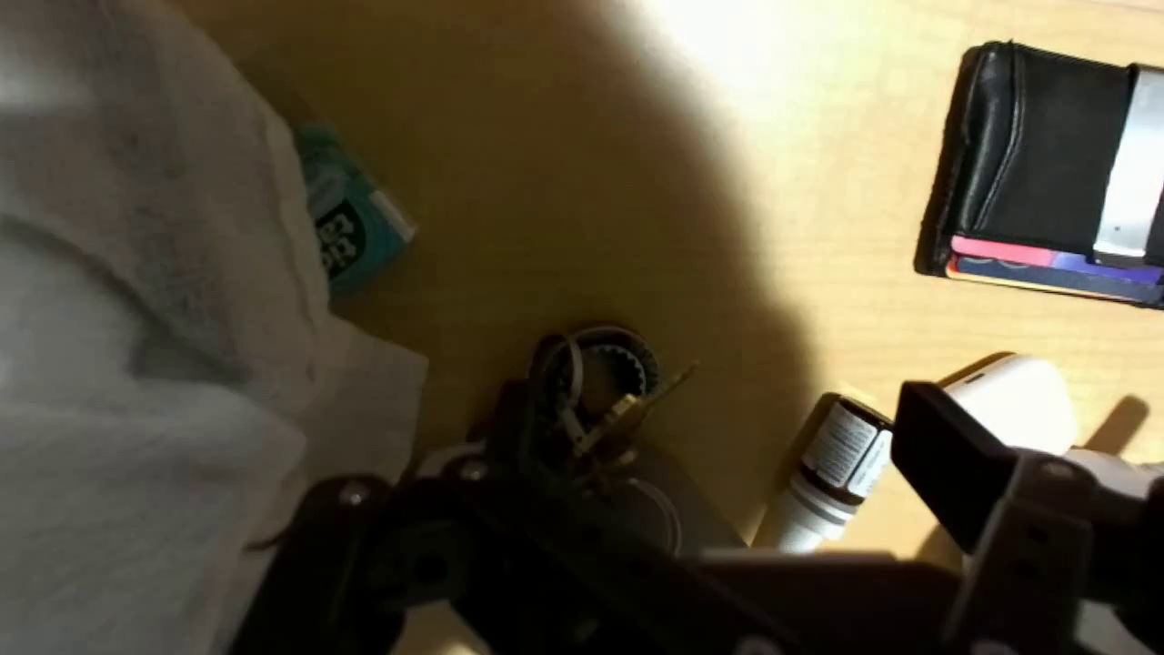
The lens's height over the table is 23 cm.
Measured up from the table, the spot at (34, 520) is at 13 cm.
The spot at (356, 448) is 5 cm above the table.
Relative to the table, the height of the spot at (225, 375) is 10 cm.
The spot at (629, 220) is 0 cm above the table.
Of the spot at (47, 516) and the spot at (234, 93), the spot at (234, 93) is lower.
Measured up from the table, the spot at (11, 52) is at 10 cm.
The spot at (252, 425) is 11 cm above the table.
